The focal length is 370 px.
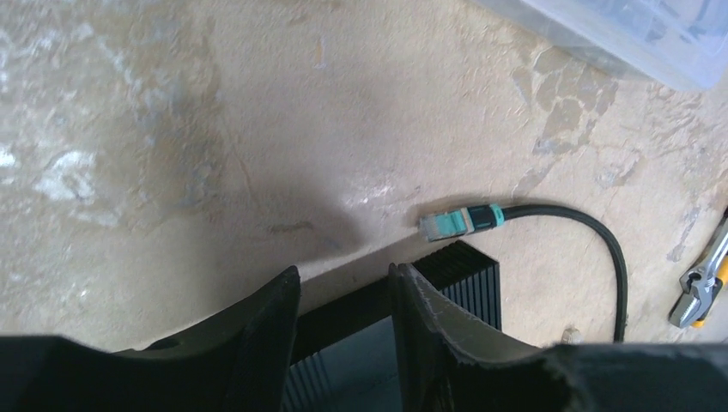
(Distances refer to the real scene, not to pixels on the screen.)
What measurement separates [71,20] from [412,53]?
10.5cm

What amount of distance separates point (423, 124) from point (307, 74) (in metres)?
0.054

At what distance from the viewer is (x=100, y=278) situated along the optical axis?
4.58 inches

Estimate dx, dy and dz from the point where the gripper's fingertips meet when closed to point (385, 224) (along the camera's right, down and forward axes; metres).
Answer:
(0.015, -0.018, 0.015)

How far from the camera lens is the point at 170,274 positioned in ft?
0.415

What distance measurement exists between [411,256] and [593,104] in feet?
0.444

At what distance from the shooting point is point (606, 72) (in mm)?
195

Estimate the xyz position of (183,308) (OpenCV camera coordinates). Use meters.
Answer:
(-0.068, 0.036, 0.133)

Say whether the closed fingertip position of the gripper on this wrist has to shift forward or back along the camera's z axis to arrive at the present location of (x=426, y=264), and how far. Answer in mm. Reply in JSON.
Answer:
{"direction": "forward", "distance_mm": 29}

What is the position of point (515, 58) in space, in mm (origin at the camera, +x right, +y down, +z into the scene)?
(66, -68, 166)

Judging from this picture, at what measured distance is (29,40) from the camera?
91mm

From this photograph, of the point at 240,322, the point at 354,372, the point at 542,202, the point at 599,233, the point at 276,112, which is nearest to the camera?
the point at 240,322

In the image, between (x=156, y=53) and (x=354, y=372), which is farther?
(x=354, y=372)

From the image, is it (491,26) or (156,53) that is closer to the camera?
(156,53)

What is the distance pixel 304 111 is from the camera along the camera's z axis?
0.423ft

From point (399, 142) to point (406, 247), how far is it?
5.1 cm

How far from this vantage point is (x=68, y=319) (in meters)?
0.116

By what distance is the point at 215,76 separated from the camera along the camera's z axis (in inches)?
4.43

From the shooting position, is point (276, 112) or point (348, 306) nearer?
point (276, 112)

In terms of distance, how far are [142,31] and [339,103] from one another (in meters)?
0.063

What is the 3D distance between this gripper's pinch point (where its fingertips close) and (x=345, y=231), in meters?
0.016

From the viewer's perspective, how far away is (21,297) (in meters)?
0.108

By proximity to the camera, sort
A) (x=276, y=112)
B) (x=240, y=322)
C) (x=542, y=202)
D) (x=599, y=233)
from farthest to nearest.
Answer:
(x=599, y=233), (x=542, y=202), (x=276, y=112), (x=240, y=322)

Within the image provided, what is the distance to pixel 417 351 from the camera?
10.8 centimetres

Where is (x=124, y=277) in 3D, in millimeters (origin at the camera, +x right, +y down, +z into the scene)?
(-80, 22, 120)

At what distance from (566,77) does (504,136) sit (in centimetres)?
4.7

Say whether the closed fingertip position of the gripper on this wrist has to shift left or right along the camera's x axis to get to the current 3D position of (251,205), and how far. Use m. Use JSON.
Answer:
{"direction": "left", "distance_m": 0.034}
